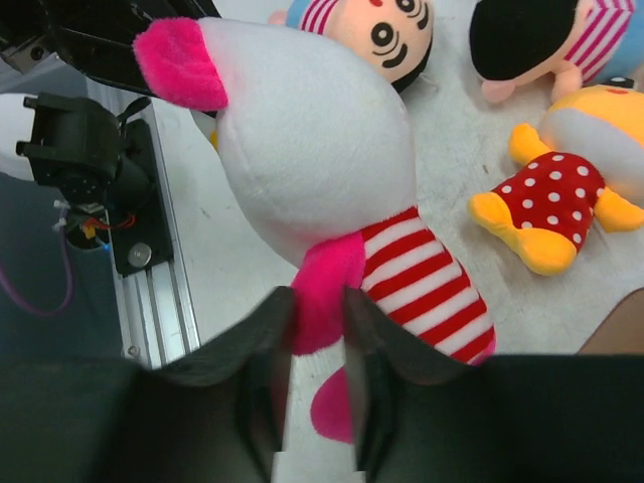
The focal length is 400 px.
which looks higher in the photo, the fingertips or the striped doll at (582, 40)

the striped doll at (582, 40)

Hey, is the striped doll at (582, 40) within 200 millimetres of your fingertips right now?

no

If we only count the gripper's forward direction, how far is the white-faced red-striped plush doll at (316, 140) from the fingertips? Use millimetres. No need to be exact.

28

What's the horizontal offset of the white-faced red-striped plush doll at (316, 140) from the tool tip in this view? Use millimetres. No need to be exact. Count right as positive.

2

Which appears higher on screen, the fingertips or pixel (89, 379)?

the fingertips

